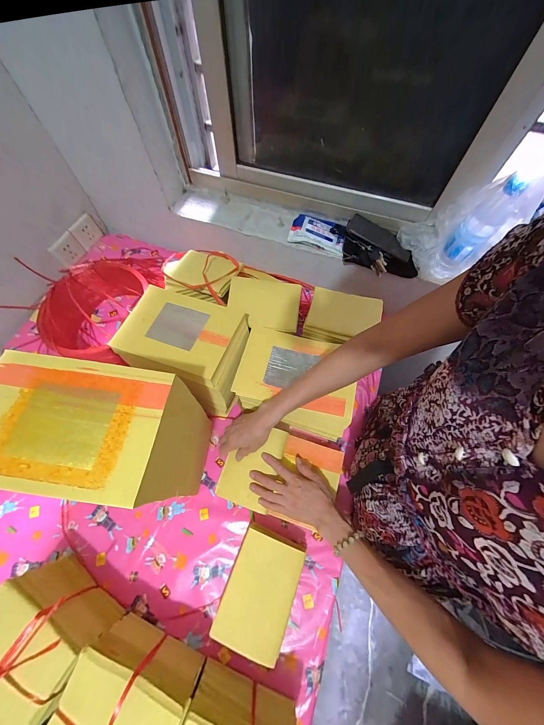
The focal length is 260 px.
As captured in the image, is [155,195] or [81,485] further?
[155,195]

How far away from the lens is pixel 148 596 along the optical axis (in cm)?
49.7

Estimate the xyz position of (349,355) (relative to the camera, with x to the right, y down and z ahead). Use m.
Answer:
(0.122, -0.011, 0.407)

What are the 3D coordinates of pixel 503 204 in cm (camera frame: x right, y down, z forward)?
(39.4, -26.9, 44.1)

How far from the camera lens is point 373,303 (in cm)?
60.0

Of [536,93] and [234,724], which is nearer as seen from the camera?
[234,724]

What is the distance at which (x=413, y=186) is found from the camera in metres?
0.687

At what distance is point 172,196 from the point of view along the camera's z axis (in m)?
0.766

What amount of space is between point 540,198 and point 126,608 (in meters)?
1.034

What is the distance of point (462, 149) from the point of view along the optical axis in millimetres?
637

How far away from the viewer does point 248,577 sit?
1.496 feet

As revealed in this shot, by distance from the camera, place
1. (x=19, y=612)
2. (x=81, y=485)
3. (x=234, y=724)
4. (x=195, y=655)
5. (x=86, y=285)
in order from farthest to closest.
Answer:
(x=86, y=285) > (x=195, y=655) > (x=19, y=612) > (x=234, y=724) > (x=81, y=485)

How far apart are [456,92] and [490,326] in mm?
626

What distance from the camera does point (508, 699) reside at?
22.0cm

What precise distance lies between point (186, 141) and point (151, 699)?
3.843 feet

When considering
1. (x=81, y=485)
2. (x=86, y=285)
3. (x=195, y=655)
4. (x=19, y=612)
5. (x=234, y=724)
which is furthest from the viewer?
(x=86, y=285)

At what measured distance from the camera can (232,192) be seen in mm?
750

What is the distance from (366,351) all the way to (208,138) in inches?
36.75

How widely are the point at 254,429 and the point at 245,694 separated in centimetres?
41.4

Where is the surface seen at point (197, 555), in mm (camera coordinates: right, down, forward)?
(-150, 391, 524)

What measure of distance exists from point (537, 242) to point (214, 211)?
75.5 centimetres

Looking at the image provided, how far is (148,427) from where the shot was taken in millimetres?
321

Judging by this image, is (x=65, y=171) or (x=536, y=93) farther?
(x=65, y=171)
